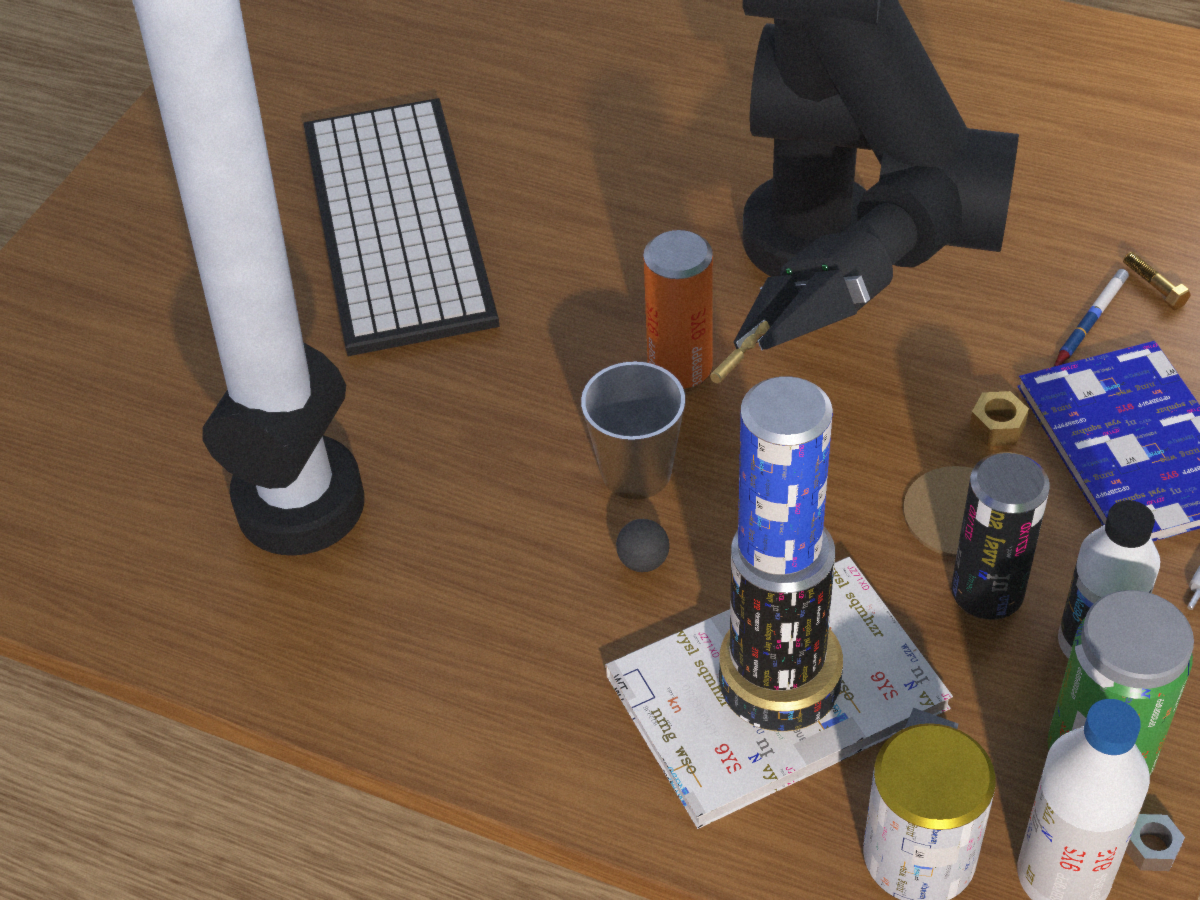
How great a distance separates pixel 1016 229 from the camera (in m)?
1.571

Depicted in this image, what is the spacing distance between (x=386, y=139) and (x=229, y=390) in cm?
45.6

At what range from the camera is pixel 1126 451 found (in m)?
1.389

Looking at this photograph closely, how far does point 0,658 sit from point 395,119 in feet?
3.197

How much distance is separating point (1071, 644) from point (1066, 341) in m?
0.305

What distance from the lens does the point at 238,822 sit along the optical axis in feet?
6.833

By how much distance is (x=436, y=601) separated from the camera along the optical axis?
52.87 inches

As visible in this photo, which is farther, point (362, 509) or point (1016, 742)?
point (362, 509)

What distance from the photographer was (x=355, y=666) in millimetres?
1309

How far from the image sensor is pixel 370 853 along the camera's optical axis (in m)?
2.049

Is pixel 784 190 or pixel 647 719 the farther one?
pixel 784 190

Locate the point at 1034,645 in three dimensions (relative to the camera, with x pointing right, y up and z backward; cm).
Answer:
(31.2, -14.0, -129.4)

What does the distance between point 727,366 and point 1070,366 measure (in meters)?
0.379

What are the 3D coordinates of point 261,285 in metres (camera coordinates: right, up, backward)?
(-0.222, 0.108, -1.183)

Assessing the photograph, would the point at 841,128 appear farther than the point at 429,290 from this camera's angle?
No

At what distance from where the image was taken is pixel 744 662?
1207mm

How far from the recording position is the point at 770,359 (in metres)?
1.485
